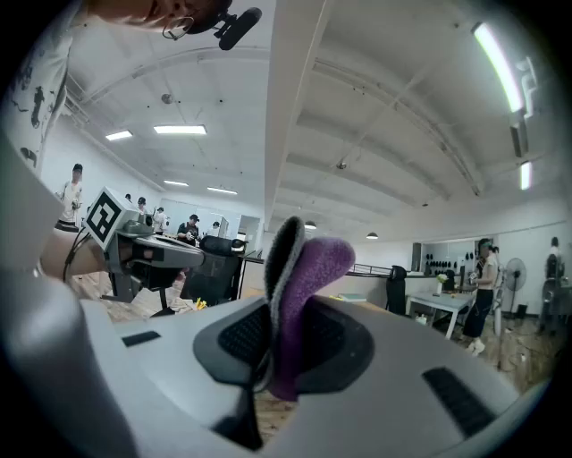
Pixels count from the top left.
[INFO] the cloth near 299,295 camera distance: 8.3cm.
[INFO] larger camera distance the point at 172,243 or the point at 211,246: The point at 211,246.
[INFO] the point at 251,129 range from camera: 254.1cm.
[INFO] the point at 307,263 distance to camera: 8.6cm.
